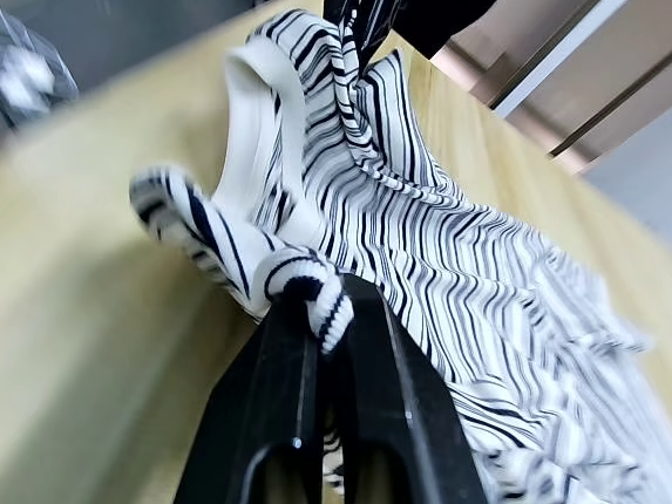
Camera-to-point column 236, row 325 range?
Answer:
149mm
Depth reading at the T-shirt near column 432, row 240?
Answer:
240mm
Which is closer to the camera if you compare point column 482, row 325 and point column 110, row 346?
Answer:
point column 110, row 346
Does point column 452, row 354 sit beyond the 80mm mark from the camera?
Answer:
yes
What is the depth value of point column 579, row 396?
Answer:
230mm
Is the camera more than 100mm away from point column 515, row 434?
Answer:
yes
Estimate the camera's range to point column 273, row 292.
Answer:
73mm
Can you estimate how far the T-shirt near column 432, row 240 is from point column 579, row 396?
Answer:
139mm
